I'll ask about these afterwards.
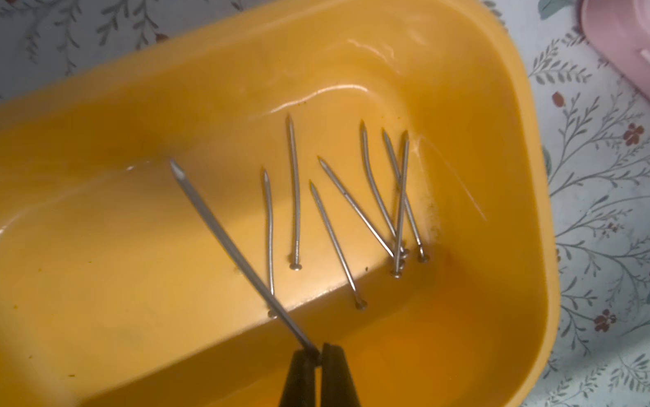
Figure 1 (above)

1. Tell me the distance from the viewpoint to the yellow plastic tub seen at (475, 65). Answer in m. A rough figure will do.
0.09
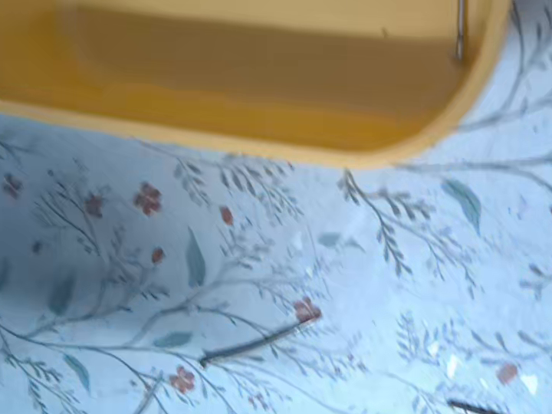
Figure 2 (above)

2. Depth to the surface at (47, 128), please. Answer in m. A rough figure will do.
0.33
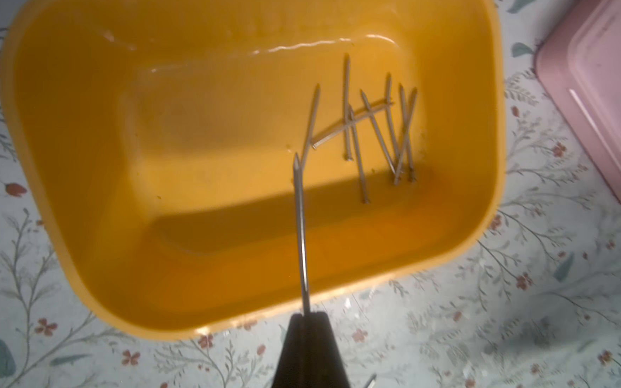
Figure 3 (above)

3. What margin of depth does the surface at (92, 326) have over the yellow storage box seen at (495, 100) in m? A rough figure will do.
0.04
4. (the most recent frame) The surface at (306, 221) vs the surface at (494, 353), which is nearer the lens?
surface at (306, 221)
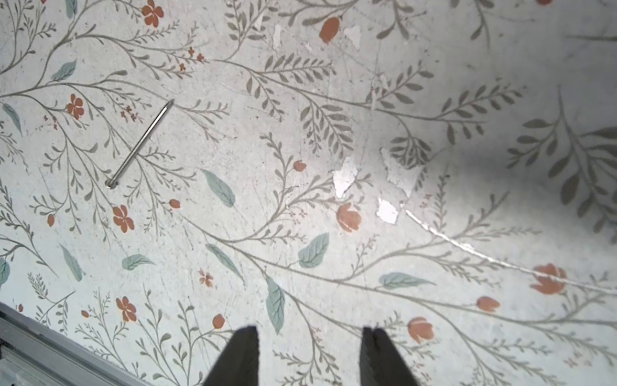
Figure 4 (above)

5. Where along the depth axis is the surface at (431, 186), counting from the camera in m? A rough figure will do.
0.15
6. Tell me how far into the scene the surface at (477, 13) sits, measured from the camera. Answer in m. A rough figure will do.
0.12
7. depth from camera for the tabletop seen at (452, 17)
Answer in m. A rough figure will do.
0.13
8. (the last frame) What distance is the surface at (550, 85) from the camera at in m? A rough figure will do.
0.12
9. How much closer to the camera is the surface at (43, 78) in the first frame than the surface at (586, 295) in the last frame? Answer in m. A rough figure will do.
0.02
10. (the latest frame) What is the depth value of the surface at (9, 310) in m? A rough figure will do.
0.33
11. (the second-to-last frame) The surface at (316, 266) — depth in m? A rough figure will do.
0.16
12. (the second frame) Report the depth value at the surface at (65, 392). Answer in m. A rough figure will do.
0.35
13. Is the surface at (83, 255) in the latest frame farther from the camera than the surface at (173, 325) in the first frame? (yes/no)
Yes.
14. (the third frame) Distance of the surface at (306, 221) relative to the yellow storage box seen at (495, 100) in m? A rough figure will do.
0.14
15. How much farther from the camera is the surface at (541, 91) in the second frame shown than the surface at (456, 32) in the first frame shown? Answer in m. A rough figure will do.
0.11
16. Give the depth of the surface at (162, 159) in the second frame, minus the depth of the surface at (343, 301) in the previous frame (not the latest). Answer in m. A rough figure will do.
0.08
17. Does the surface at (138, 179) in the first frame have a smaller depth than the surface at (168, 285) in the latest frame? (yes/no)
Yes.
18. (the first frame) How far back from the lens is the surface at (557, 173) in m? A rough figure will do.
0.18
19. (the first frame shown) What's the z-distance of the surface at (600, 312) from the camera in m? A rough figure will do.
0.21
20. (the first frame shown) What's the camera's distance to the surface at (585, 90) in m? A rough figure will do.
0.17
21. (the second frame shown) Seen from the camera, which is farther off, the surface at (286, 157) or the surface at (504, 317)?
surface at (504, 317)
